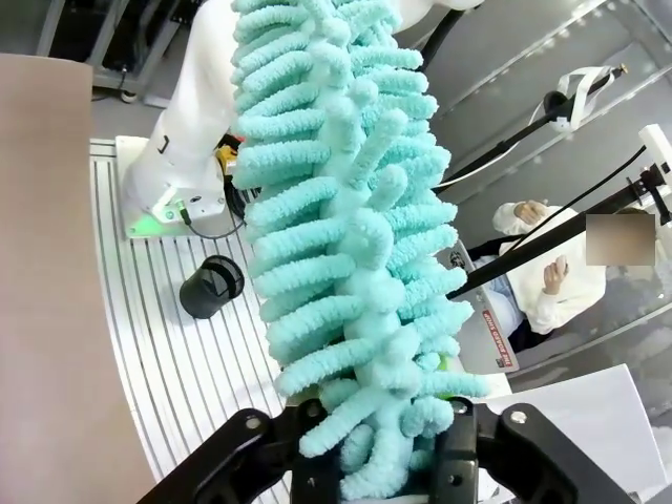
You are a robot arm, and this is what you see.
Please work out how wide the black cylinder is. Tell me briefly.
Measured across, the black cylinder comes to 6.0 centimetres.
